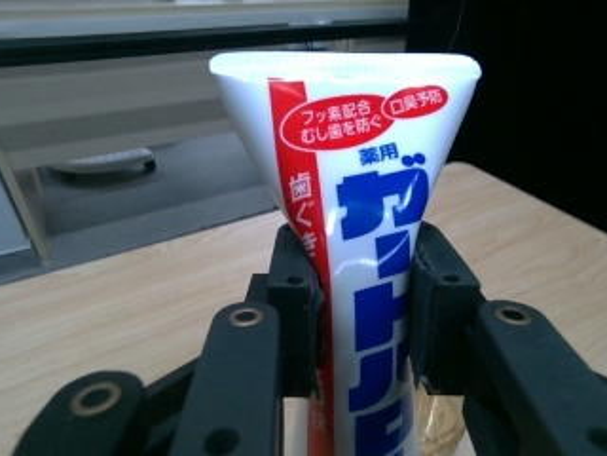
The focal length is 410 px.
Q: is the tube near x=374, y=285 further away than 40 mm from cam
A: Yes
Q: How far from the camera would you say the spot at x=118, y=308 is, in millimetres?
A: Approximately 393 mm
Q: Is the spot at x=374, y=99 at less than 50 mm from the camera?
A: No
Q: Estimate how far from the lens the spot at x=319, y=25 is. (Unit: millimetres)
A: Approximately 1182 mm
Q: From the camera's point of view, is the spot at x=325, y=337 more than 190 mm away?
A: No
Q: Can you tell how far the spot at x=302, y=71 is from the camera, in millimetres?
A: Approximately 77 mm
